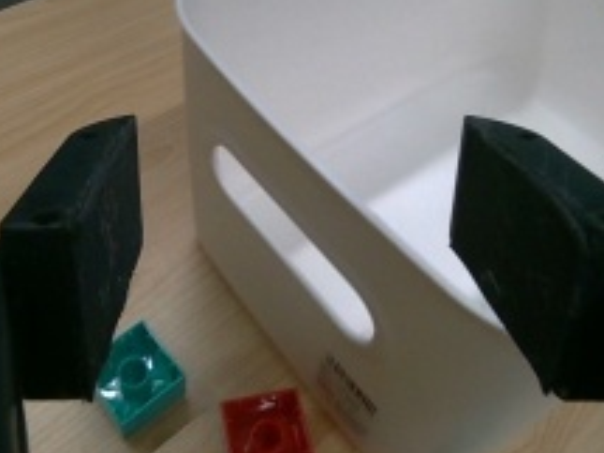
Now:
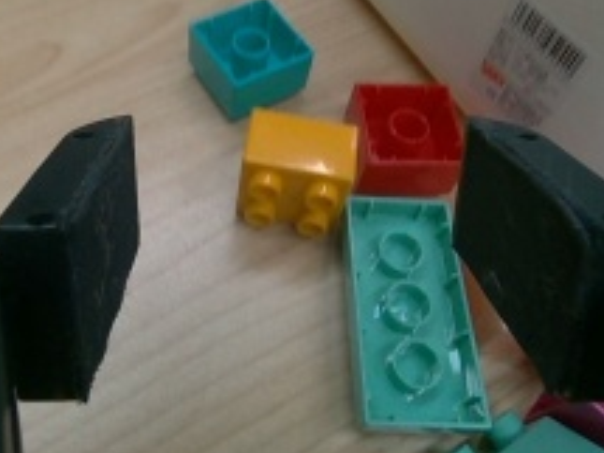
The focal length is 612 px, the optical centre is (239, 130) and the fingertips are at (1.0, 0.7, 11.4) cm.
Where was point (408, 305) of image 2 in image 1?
out of view
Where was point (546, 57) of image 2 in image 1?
[354, 396]
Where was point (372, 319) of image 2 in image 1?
out of view
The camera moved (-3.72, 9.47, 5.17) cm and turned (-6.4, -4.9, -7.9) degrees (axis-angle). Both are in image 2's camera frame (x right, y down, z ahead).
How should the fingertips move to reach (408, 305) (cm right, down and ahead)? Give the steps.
Match in image 1: out of view, so can't triangulate
Depth by eye ~ 17.2 cm
Right of the camera = (x - centre x) * depth / focal length = (408 - 239) * 17.2 / 612 = 4.7 cm
Down from the camera = (y - centre y) * depth / focal length = (305 - 130) * 17.2 / 612 = 4.9 cm
From the fingertips = (right, down, depth) - fingertips = (4.7, 4.9, 17.2) - (1.0, 0.7, 11.4) = (3.7, 4.2, 5.8) cm
Between the fingers? no
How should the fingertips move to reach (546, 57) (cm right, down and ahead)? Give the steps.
Match in image 1: (354, 396)
Lens distortion: small
Without the rotation = (354, 396) rotated by (6.4, 4.9, 7.9) degrees = (371, 338)
Parallax in y = 338 - 57 = 281 px
Pixels from centre = 338 - 130 = 208 px
Depth = (focal length * move down - pixels from centre * move ahead) / parallax = (612 * 9.47 - 208 * 5.17) / 281 = (5795.64 - 1075.36) / 281 = 4720.28 / 281 = 16.8 cm
Right of the camera = (x - centre x) * depth / focal length = (546 - 239) * 16.8 / 612 = 8.4 cm
Down from the camera = (y - centre y) * depth / focal length = (57 - 130) * 16.8 / 612 = -2.0 cm
From the fingertips = (right, down, depth) - fingertips = (8.4, -2.0, 16.8) - (1.0, 0.7, 11.4) = (7.4, -2.7, 5.4) cm
Between the fingers? no
